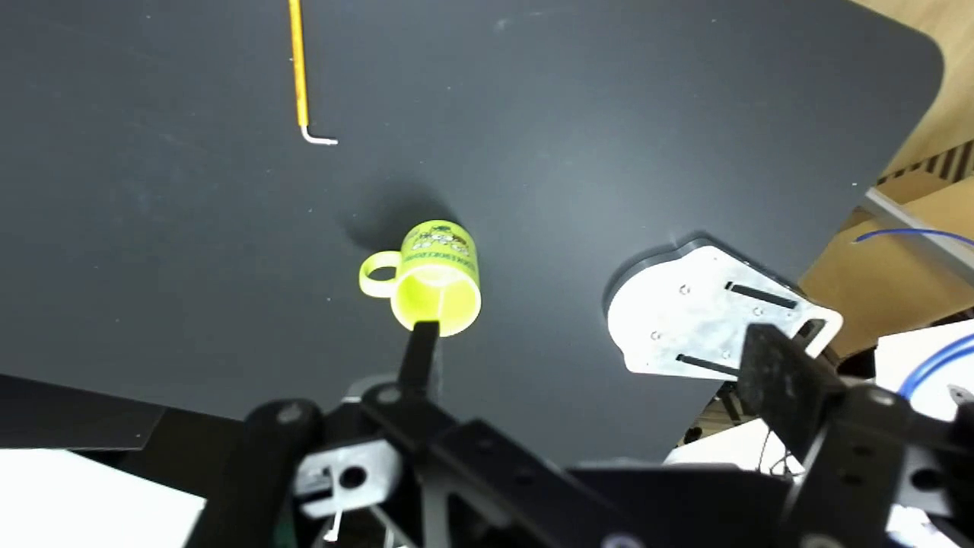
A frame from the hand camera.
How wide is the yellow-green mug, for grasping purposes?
10.1 centimeters
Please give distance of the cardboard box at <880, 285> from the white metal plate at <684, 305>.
76.3 centimeters
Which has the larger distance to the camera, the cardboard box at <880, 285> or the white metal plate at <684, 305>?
the cardboard box
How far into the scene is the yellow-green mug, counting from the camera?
58.2 centimeters
